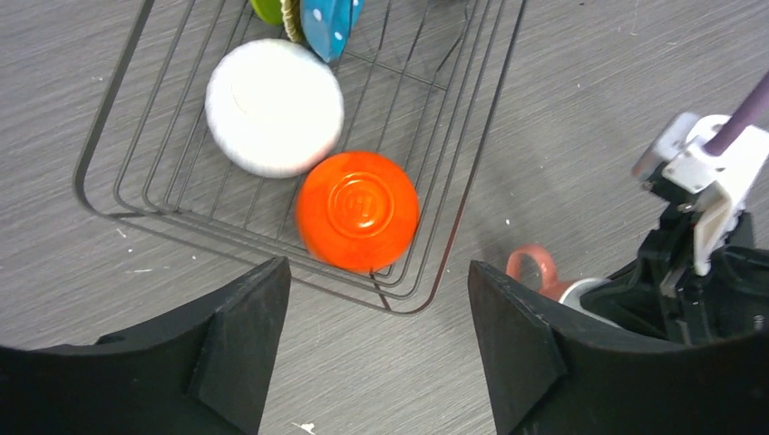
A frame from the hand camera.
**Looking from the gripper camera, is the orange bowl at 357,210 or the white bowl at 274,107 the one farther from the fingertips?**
The white bowl

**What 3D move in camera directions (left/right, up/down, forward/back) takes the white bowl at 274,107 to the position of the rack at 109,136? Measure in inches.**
6.7in left, 0.3in down, 2.6in forward

